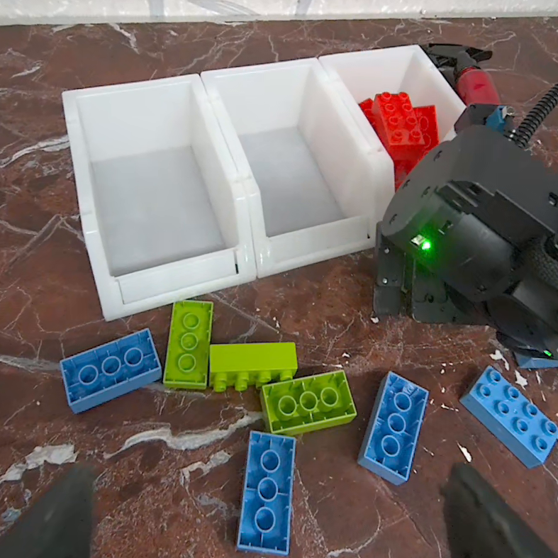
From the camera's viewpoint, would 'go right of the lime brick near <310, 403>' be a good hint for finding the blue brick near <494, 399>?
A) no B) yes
B)
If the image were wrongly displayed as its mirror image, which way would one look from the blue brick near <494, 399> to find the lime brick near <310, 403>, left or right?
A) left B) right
B)
